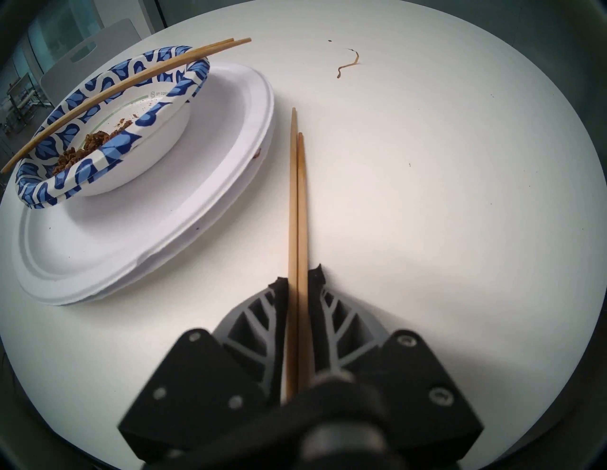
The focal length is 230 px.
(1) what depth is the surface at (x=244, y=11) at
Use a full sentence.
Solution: The surface at (x=244, y=11) appears at a camera distance of 44.5 cm.
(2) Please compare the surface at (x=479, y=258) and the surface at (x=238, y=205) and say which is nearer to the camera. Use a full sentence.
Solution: Between the surface at (x=479, y=258) and the surface at (x=238, y=205), the one more in the foreground is the surface at (x=479, y=258).
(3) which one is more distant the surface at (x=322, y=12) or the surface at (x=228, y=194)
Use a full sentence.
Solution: In terms of distance to the camera, between the surface at (x=322, y=12) and the surface at (x=228, y=194) the larger belongs to the surface at (x=322, y=12).
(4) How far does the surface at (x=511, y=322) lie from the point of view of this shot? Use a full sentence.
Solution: The surface at (x=511, y=322) appears at a camera distance of 9.7 cm.
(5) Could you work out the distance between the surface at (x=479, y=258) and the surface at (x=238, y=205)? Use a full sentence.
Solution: A straight line from the surface at (x=479, y=258) to the surface at (x=238, y=205) would be 14.7 cm long.
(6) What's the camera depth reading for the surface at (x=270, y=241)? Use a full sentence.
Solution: Along the camera's viewing axis, the surface at (x=270, y=241) is 13.4 cm out.
